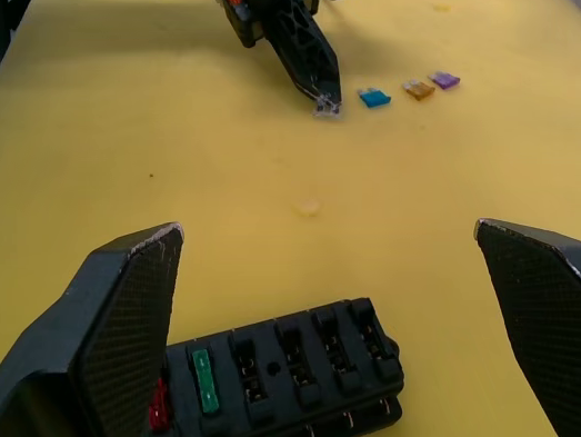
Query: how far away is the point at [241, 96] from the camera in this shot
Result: 28.2 cm
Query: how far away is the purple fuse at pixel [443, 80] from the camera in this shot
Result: 32.0 cm
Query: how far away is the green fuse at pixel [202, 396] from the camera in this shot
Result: 14.4 cm
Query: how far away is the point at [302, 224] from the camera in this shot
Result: 22.7 cm
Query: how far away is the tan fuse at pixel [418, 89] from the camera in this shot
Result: 30.9 cm
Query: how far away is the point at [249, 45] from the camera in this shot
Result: 29.9 cm
